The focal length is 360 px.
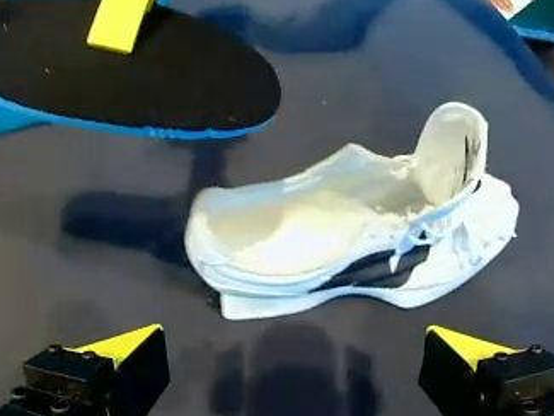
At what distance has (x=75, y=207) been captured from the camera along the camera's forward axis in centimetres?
36.2

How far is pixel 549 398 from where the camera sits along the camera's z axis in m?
0.056

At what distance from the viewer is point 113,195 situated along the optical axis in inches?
14.45

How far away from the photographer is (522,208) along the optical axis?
0.334 meters

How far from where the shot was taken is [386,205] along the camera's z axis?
0.983 ft

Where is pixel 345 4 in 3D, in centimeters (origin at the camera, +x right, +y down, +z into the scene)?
(11.2, -34.4, 53.2)

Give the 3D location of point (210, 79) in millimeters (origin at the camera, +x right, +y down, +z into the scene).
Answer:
(-31, -58, 154)

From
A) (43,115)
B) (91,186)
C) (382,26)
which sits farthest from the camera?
(382,26)

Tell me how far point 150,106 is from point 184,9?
52.5 centimetres

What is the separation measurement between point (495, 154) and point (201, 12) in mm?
498

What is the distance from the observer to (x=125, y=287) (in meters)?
0.316

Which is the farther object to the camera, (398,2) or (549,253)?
(398,2)

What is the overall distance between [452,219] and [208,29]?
0.199 m

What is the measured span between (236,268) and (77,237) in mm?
219

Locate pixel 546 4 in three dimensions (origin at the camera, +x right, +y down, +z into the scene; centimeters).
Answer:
(67.8, -51.6, 61.3)

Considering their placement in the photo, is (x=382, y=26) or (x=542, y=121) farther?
(x=382, y=26)

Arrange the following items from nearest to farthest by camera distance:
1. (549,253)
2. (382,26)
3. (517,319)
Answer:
(517,319) → (549,253) → (382,26)

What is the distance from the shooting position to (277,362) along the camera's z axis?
281 mm

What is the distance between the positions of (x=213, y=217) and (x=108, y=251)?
17.7 centimetres

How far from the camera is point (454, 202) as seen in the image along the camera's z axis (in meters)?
0.167

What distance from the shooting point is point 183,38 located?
0.527ft

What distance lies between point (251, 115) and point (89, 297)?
10.50 inches

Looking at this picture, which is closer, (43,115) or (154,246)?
(43,115)
